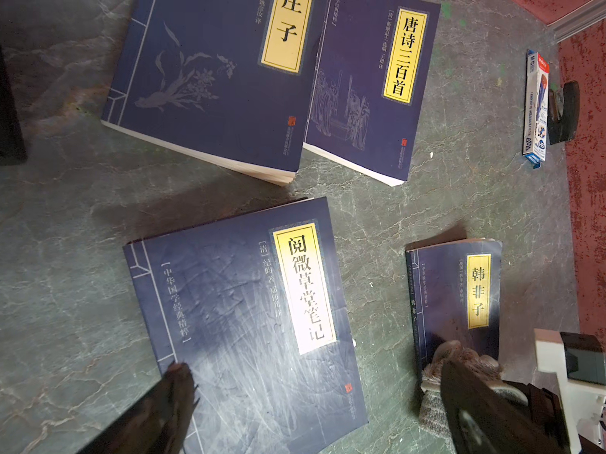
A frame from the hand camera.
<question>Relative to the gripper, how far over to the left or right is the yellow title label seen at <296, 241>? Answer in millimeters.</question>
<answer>Close to 15 millimeters left.</answer>
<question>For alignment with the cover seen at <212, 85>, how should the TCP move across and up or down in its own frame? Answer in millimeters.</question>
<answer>You'd move 78 millimeters left and 90 millimeters up.</answer>
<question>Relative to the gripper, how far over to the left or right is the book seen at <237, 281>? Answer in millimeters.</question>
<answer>Close to 53 millimeters left.</answer>
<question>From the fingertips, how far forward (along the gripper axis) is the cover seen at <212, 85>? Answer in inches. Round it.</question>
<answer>About 6 inches, forward only.</answer>
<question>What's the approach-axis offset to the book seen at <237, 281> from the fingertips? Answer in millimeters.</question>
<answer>Approx. 76 millimeters.</answer>
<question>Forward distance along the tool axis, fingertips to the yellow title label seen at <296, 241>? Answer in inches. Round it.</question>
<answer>4 inches along the approach axis.</answer>
